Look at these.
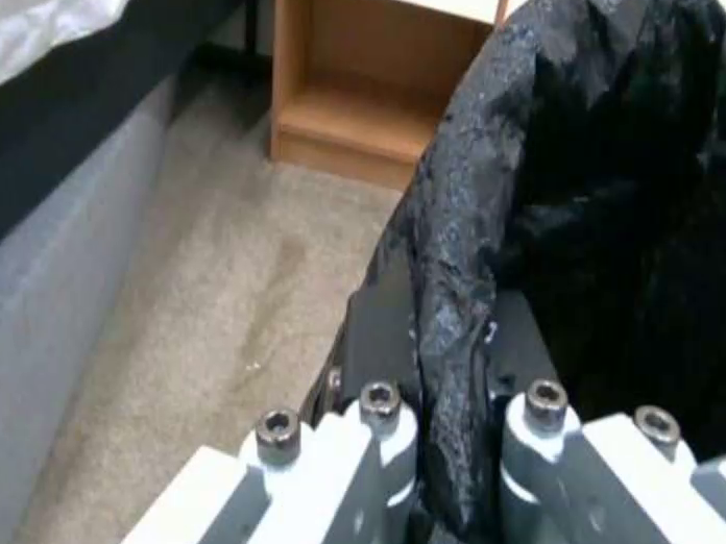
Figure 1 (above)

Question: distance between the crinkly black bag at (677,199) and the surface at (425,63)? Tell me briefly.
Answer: Close to 107.7 cm.

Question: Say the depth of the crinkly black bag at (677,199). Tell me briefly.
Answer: Maybe 18.9 cm.

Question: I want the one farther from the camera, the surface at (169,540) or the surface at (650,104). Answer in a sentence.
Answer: The surface at (650,104), it's more distant.

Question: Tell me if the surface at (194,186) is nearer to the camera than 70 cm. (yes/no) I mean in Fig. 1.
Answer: No.

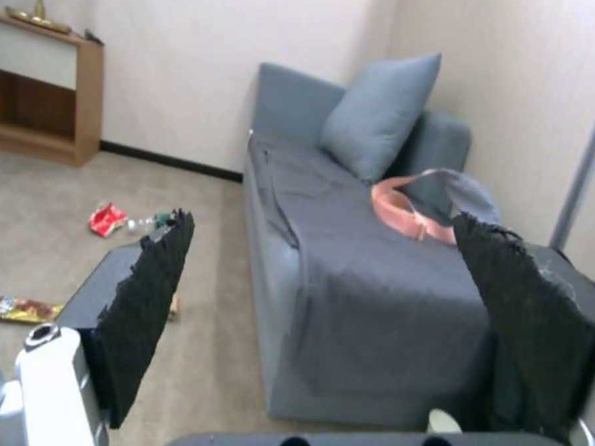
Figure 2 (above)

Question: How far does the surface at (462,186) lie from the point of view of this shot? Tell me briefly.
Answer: 104.2 cm.

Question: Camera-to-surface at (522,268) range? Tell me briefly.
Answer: Depth: 9.4 cm.

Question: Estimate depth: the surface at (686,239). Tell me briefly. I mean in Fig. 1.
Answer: Looks like 19.3 cm.

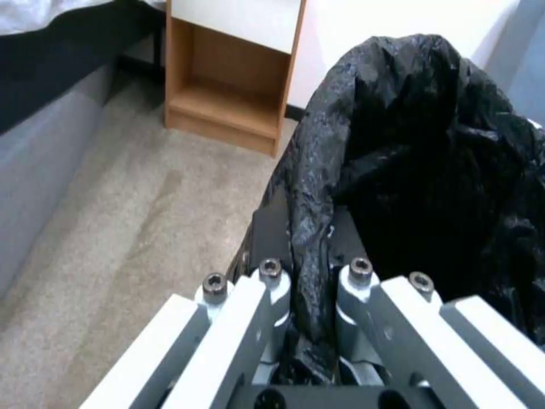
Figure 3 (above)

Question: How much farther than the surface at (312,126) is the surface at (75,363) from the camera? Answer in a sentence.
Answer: Depth difference is 30.7 cm.

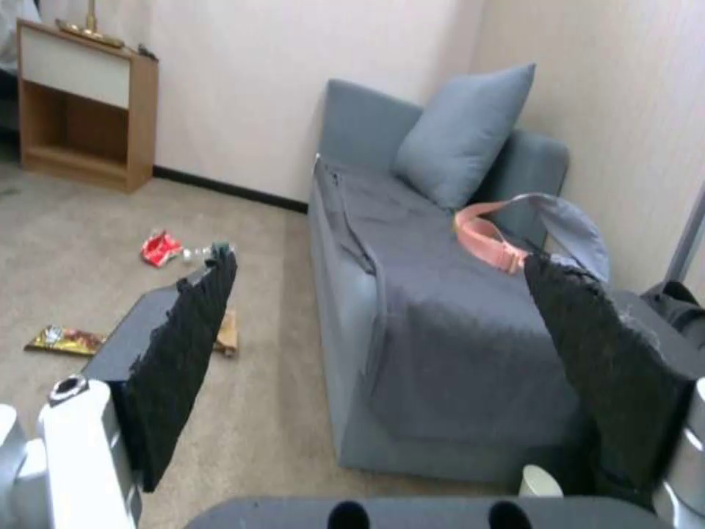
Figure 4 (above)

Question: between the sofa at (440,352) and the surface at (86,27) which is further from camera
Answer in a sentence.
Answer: The surface at (86,27) sits farther back.

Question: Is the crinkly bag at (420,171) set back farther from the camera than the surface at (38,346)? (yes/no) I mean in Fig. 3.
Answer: No.

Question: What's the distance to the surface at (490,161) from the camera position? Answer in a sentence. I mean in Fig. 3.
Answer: Its depth is about 18.8 cm.

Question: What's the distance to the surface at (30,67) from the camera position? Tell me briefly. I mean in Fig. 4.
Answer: Depth: 139.4 cm.

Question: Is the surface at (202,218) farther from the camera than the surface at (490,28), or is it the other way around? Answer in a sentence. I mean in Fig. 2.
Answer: The surface at (202,218) is further away.

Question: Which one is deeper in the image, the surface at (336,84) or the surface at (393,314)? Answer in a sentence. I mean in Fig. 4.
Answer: The surface at (336,84) is more distant.

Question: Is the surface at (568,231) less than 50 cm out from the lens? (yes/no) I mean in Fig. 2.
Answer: No.

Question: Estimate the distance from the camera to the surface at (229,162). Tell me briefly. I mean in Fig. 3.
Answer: Depth: 91.7 cm.

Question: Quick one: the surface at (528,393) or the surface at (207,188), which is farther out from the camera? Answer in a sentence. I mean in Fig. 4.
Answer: The surface at (207,188) is the more distant one.

